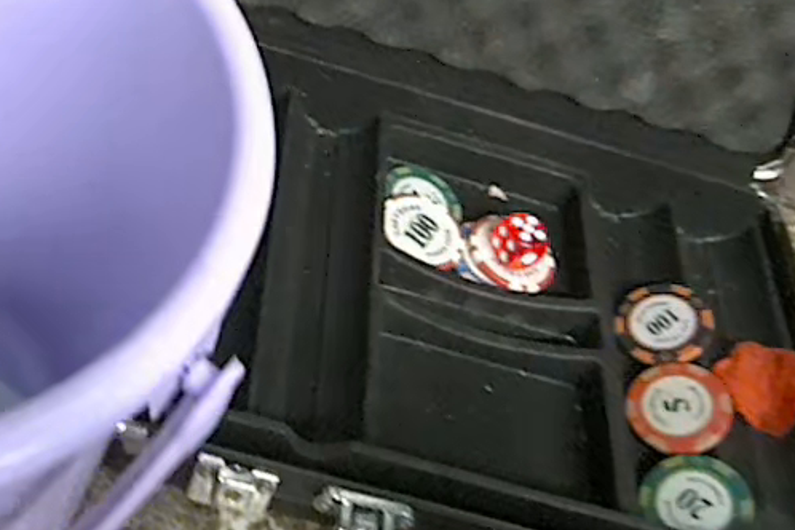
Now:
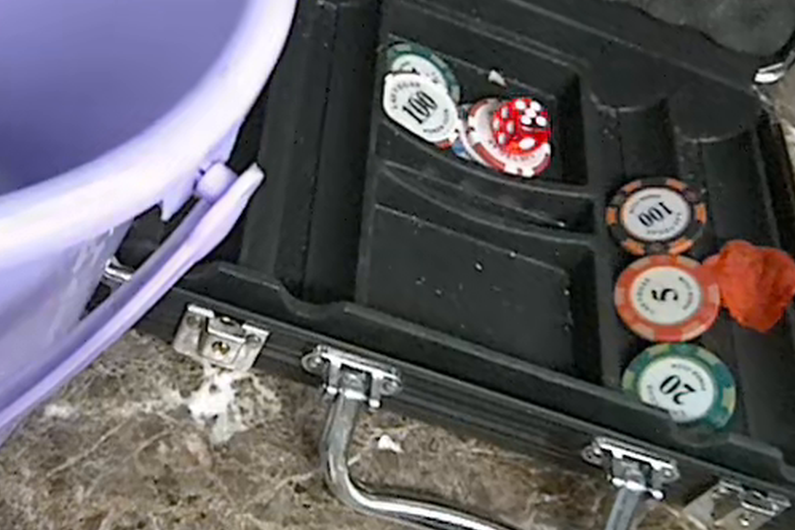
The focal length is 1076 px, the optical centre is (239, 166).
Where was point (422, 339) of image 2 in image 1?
[432, 474]
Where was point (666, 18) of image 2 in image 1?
[661, 123]
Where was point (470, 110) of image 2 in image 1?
[472, 229]
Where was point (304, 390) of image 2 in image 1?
[319, 529]
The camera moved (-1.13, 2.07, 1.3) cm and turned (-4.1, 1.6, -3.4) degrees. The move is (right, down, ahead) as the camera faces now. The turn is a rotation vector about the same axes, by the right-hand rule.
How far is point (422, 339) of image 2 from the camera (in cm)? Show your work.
In image 1: (432, 474)
Lens distortion: small, but non-square pixels can throw off triangulation
Estimated depth ≈ 36.3 cm
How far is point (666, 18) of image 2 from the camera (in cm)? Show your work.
In image 1: (661, 123)
Lens distortion: small, but non-square pixels can throw off triangulation
Estimated depth ≈ 51.6 cm
